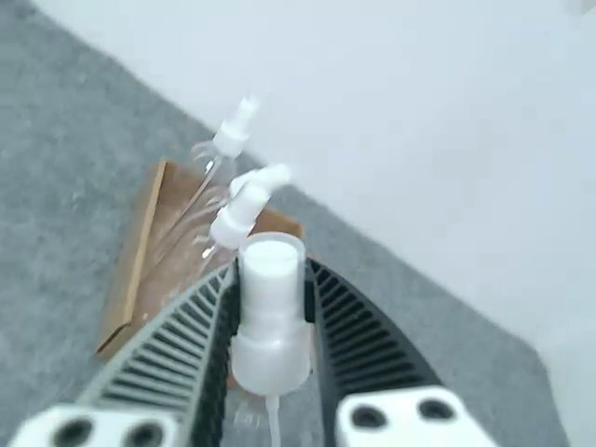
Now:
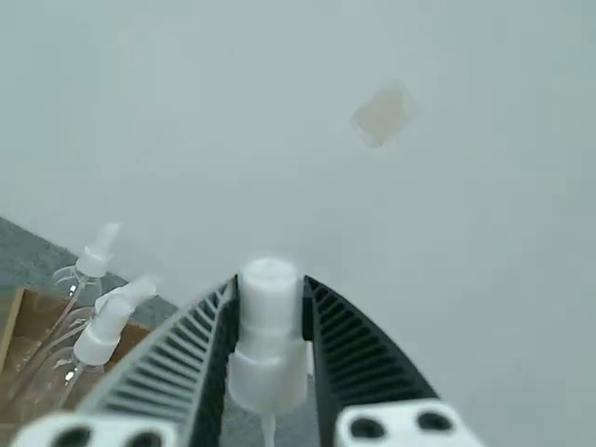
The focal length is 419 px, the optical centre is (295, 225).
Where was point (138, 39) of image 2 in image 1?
out of view
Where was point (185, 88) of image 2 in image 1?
out of view
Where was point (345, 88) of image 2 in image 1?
out of view
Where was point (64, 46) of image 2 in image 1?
out of view
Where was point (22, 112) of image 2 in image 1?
out of view
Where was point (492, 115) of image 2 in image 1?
out of view
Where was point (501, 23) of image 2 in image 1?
out of view
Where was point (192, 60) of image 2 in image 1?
out of view
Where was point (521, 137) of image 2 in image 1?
out of view
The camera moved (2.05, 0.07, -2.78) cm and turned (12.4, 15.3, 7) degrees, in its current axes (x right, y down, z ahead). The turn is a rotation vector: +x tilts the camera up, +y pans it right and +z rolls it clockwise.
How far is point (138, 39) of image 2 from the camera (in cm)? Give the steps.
Match in image 1: out of view, so can't triangulate
Depth ≈ 41.9 cm
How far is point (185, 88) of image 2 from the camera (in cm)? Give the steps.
Match in image 1: out of view, so can't triangulate
Depth ≈ 44.8 cm
